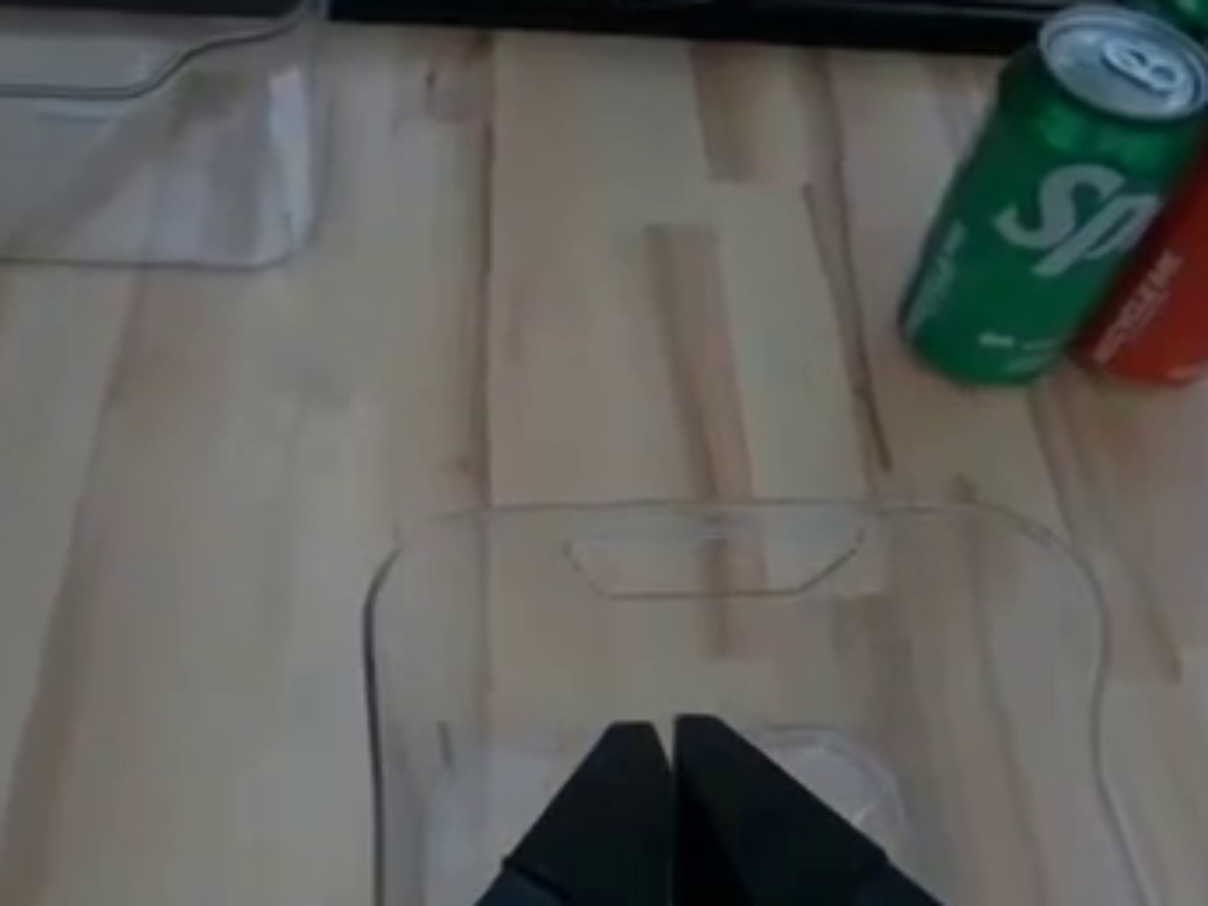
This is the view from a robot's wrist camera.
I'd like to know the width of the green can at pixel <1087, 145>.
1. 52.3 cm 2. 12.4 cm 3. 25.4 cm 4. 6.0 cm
4. 6.0 cm

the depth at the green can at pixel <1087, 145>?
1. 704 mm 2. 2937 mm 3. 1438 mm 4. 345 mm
4. 345 mm

